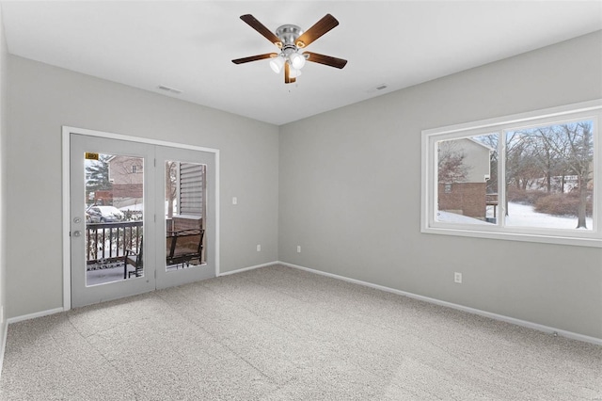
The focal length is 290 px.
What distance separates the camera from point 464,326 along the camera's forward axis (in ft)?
9.60

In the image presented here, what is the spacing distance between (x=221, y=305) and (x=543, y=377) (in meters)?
3.02

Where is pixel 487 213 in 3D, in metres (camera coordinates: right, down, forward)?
(2.09, 0.14, 3.26)

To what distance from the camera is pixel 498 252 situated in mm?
3086

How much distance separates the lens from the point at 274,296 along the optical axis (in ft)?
12.4

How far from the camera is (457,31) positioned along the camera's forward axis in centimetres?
254

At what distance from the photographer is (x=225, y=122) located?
15.6ft

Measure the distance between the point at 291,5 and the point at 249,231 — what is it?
3.67m

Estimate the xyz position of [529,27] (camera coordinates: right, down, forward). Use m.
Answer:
(1.94, -1.47, 2.48)

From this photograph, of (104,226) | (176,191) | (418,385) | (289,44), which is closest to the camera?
(418,385)

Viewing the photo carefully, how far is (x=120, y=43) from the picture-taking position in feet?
8.98

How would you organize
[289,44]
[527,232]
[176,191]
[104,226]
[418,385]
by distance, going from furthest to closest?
1. [176,191]
2. [104,226]
3. [527,232]
4. [289,44]
5. [418,385]

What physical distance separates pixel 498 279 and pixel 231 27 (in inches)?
141

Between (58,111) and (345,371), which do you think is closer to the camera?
(345,371)

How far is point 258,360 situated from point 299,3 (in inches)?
109

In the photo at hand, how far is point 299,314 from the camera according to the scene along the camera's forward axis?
322 cm

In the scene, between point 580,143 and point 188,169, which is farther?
point 188,169

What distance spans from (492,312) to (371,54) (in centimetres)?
298

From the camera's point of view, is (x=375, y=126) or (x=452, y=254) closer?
(x=452, y=254)

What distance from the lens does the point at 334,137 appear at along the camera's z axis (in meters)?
4.66

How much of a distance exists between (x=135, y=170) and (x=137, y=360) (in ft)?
7.86

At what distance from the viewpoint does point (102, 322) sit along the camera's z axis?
9.72ft

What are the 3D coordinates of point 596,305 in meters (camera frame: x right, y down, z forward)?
(2.59, 0.92, 2.56)
